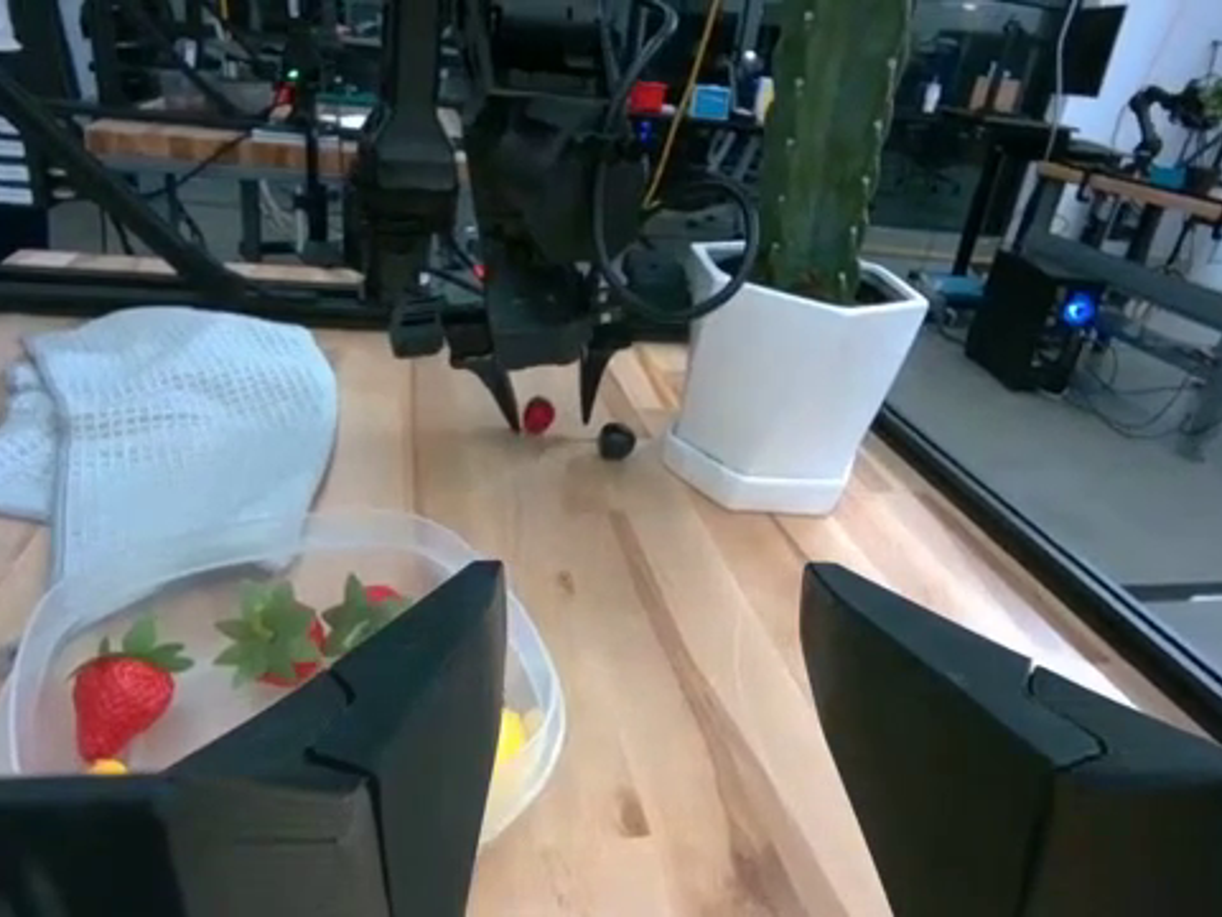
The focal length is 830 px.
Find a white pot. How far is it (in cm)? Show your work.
Location: (795, 357)
Opposite edges: (724, 504), (818, 300)
Size in the image = √((818 - 724)² + (504 - 300)²) = 225 px
Physical size ≈ 12.8 cm
Depth = focal length × physical size / size in the image = 830 × 12.8 / 225 = 47.2 cm
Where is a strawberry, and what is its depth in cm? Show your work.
Location: (123, 691)
Opposite edges: (90, 660), (153, 723)
Size in the image = √((153 - 90)² + (723 - 660)²) = 89 px
Physical size ≈ 3.1 cm
Depth = focal length × physical size / size in the image = 830 × 3.1 / 89 = 28.9 cm
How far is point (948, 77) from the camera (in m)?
3.860
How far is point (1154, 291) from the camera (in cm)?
292.0
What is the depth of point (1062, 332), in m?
3.054
